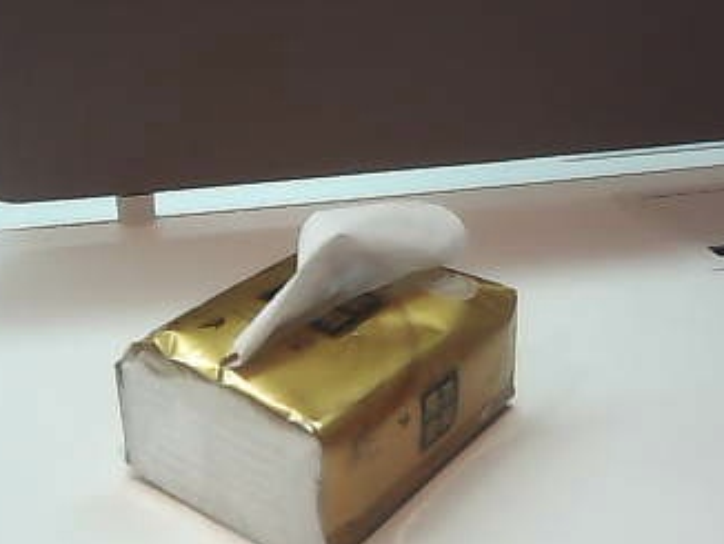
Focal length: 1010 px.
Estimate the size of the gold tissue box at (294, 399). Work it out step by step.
True size ≈ 13.5 cm
Edges: (185, 501), (434, 270)
Size in the image = √((434 - 185)² + (501 - 270)²) = 340 px
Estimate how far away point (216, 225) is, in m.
0.624
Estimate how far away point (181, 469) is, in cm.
37.2
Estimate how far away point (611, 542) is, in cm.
35.7
